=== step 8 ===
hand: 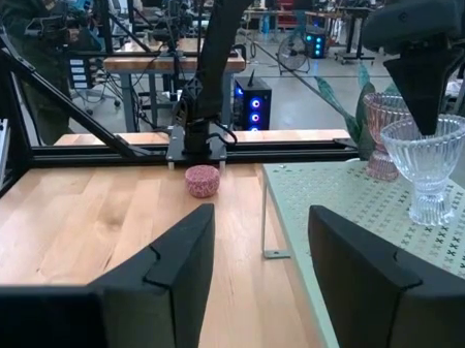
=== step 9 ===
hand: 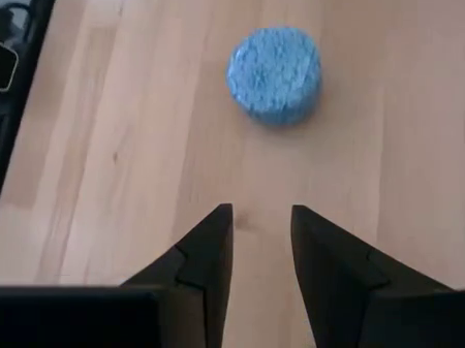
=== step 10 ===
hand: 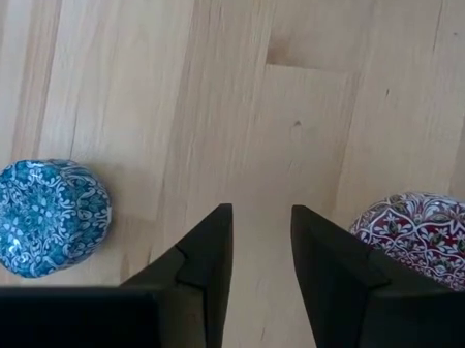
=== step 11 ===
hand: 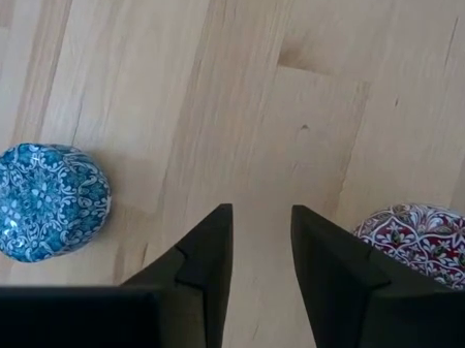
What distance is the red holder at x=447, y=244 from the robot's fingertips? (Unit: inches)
2.5 inches.
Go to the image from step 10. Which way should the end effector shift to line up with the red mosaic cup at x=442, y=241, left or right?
Right.
